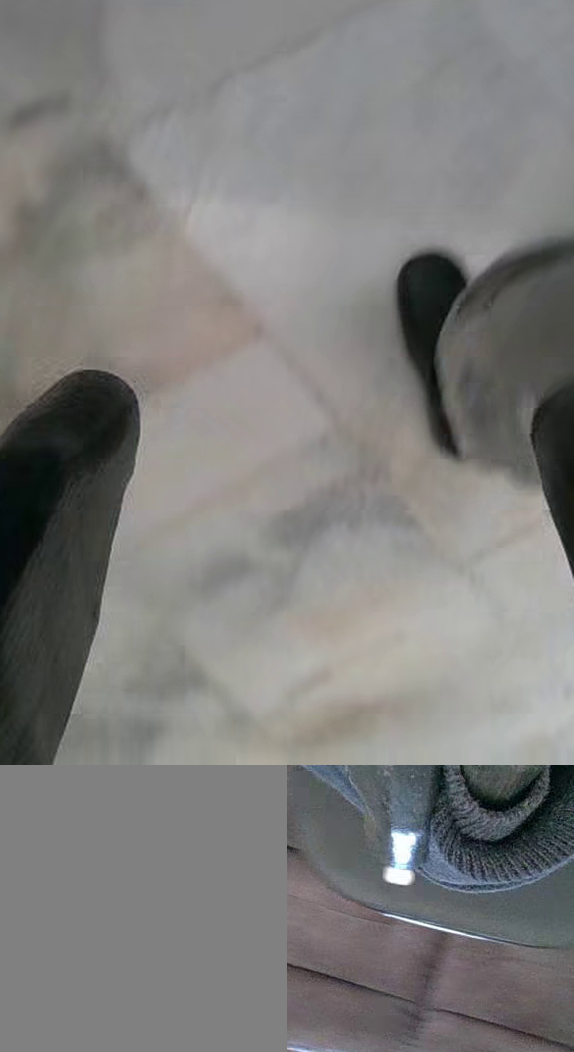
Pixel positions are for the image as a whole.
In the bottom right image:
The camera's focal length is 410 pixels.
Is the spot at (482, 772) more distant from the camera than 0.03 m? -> Yes.
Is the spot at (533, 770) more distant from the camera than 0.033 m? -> Yes.
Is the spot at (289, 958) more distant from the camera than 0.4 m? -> Yes.
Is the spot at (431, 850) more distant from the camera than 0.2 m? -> No.
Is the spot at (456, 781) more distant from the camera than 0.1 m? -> No.
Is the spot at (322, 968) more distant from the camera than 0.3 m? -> Yes.
